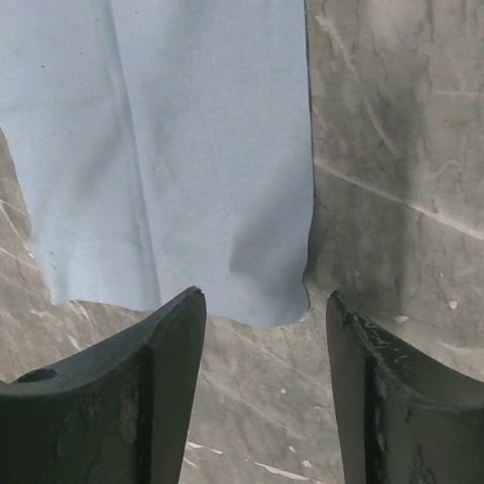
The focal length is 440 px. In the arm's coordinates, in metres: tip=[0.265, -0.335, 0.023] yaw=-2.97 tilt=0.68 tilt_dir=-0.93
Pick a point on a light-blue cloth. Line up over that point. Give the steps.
Light-blue cloth: pixel (150, 88)
Spot straight below the gripper: (275, 284)
Offset right in the image ≈ -0.045 m
Offset up in the image ≈ 0.068 m
Image right, in the arm's axes = (cos(yaw), sin(yaw)) = (cos(-2.97), sin(-2.97)) = (-0.985, -0.171)
Image up, in the arm's axes = (-sin(yaw), cos(yaw)) = (0.171, -0.985)
Move = offset right * image right + offset up * image up = -0.045 * (-0.985, -0.171) + 0.068 * (0.171, -0.985) = (0.056, -0.059) m
Target = tip + move = (0.265, -0.335) + (0.056, -0.059) = (0.321, -0.394) m
Length of the move = sqrt(0.056^2 + (-0.059)^2) = 0.081 m
Lined up already (within 0.02 m)? 0.081 >= 0.02, so no
